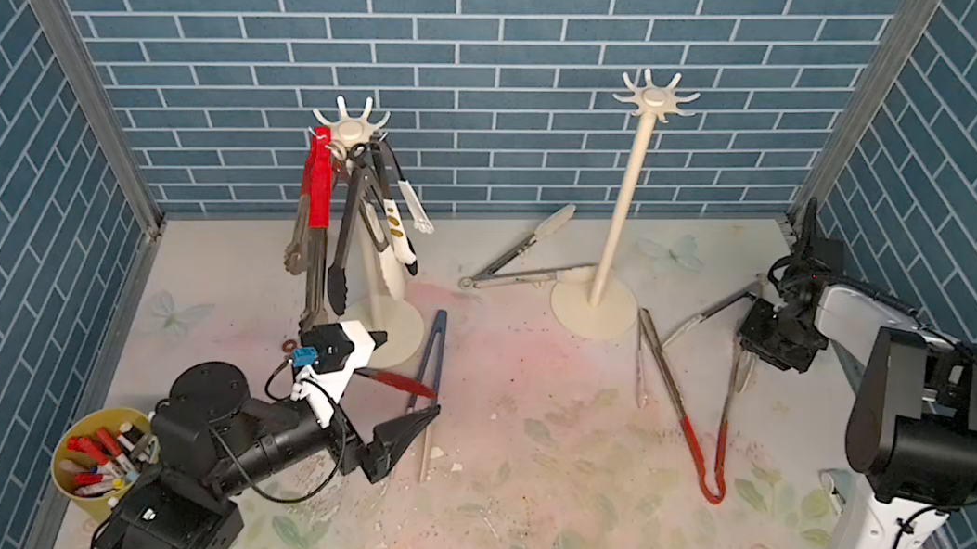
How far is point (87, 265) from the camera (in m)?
1.065
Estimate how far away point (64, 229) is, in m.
0.994
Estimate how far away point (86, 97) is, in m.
1.044
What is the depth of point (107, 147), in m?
1.123
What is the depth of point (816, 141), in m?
1.152
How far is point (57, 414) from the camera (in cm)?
97.8
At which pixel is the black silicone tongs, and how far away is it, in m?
(369, 167), 0.759 m
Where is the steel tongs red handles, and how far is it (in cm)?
(653, 336), 105.7 cm
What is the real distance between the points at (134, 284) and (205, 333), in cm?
22.1
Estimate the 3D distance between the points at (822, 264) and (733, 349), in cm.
25.1
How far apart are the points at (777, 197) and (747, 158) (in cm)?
11.7
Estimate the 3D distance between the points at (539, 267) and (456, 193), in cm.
21.0
